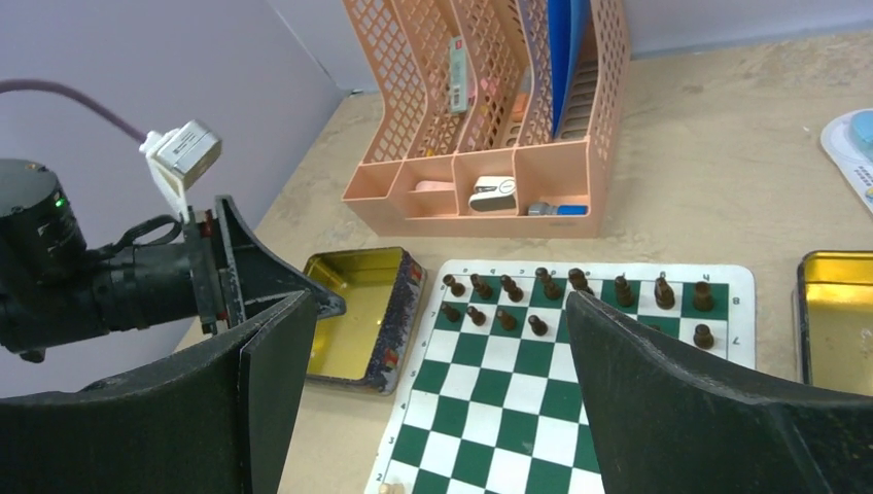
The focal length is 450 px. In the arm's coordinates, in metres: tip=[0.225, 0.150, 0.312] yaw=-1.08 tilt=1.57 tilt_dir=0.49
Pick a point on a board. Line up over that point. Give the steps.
Board: at (486, 431)
Where the gripper would land: (619, 477)
Gap right in the picture ≈ -0.113 m
Gap up in the picture ≈ 0.052 m
Picture right, in the arm's axes = (cos(yaw), sin(yaw)) = (cos(-1.08), sin(-1.08)) = (0.471, -0.882)
Picture up, in the arm's axes = (-sin(yaw), cos(yaw)) = (0.882, 0.471)
Move = gap right × picture right + gap up × picture up = -0.113 × (0.471, -0.882) + 0.052 × (0.882, 0.471) = (-0.007, 0.124) m
Goal = tip + move = (0.225, 0.150) + (-0.007, 0.124) = (0.218, 0.274) m
Distance to move = √((-0.007)² + 0.124²) = 0.124 m
Lined up to begin with (within 0.02 m)? 0.124 ≥ 0.02, so no
